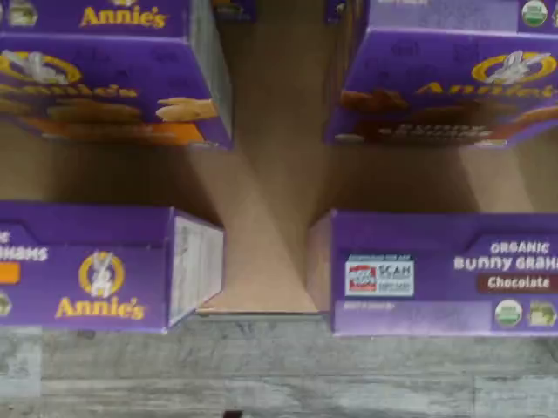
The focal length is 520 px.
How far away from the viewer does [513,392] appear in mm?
459

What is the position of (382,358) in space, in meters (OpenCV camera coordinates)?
(0.084, 0.122, 0.460)

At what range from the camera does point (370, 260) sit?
0.194 m

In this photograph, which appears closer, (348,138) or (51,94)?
(51,94)

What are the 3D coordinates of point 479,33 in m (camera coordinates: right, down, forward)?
(0.074, -0.071, 0.204)

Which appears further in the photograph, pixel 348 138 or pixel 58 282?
pixel 348 138

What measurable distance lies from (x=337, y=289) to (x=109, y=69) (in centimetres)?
13.7

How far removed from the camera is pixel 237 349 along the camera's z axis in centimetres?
45.8

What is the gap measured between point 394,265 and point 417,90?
0.363 feet

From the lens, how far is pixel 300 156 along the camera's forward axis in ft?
1.307

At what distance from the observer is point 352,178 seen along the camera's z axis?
39.8 centimetres

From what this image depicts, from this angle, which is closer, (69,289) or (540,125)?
(69,289)

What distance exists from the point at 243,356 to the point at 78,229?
0.958ft

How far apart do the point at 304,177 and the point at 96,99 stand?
0.562ft

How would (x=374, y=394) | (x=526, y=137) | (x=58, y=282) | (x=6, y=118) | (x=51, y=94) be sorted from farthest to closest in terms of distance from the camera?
(x=374, y=394) → (x=526, y=137) → (x=6, y=118) → (x=51, y=94) → (x=58, y=282)

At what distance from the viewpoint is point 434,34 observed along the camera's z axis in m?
0.205

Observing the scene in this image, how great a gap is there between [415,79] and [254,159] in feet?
0.563

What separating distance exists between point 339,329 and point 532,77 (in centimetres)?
15.0

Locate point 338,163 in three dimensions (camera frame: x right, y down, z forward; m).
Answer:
(0.040, -0.042, 0.398)

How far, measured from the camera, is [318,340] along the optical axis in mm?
460

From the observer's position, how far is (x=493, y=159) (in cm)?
39.9

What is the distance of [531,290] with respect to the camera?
0.193 metres

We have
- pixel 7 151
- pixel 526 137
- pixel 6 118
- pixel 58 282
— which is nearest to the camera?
pixel 58 282
